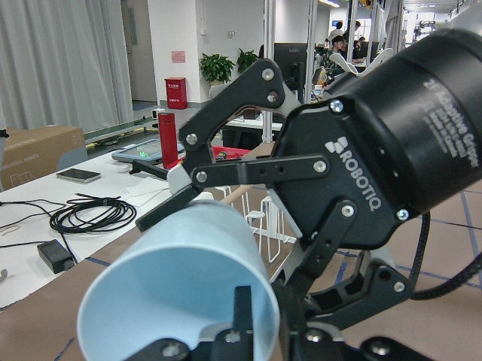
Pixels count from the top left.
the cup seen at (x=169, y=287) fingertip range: 65 mm.
